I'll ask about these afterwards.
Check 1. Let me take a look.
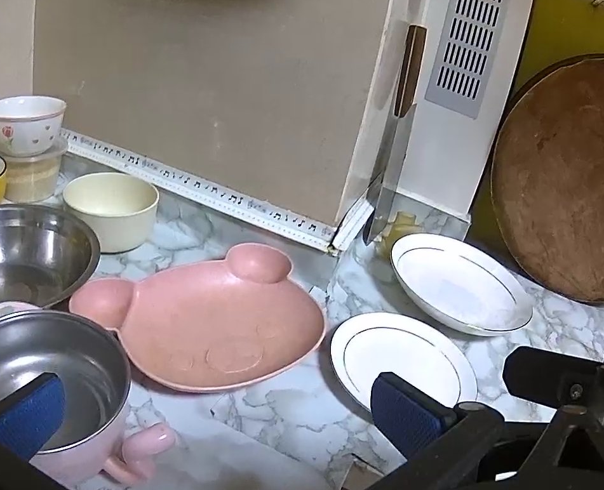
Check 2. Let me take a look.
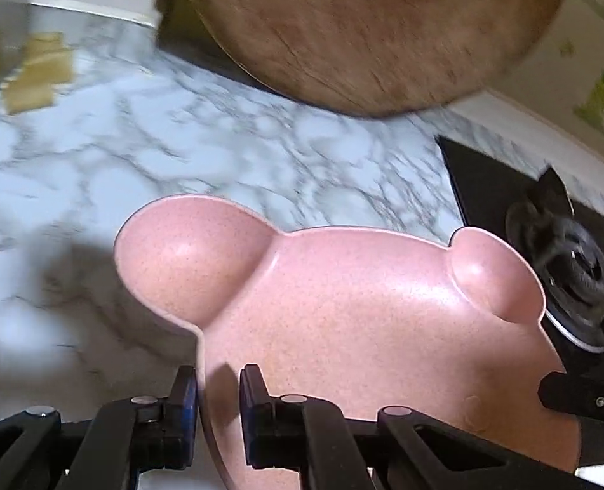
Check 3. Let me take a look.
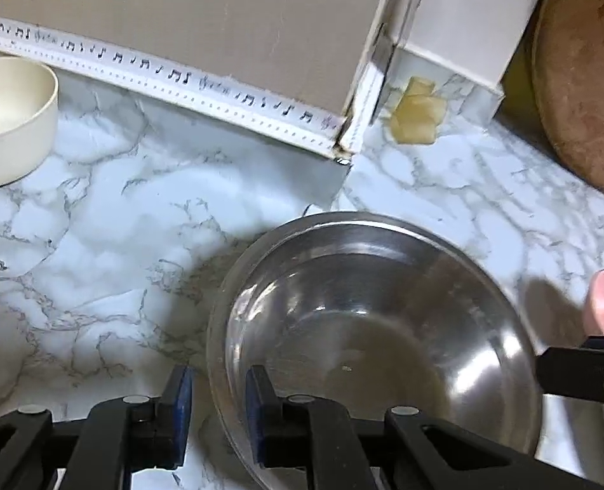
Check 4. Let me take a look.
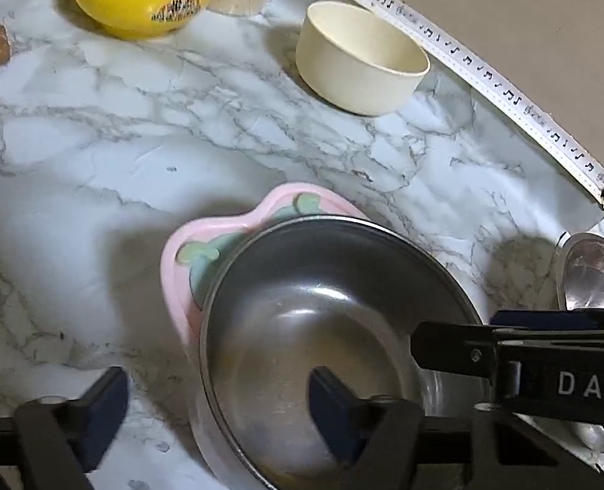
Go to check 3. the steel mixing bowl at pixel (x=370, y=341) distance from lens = 10.7 inches
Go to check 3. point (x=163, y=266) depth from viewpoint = 11.3 inches
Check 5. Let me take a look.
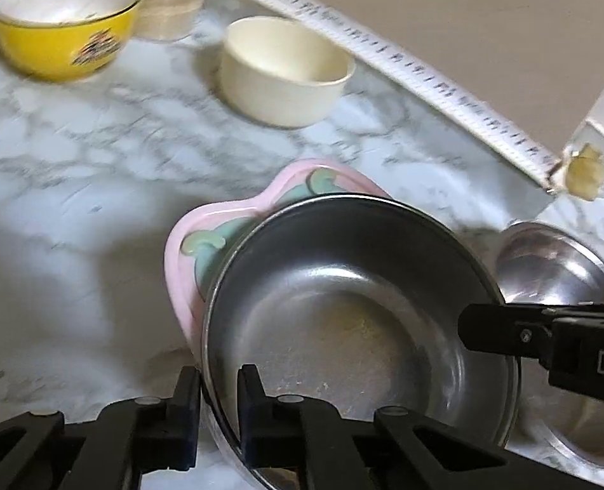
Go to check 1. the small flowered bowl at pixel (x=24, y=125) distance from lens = 18.9 inches
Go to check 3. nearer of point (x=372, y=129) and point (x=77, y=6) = Point (x=77, y=6)
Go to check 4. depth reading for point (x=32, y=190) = 9.4 inches
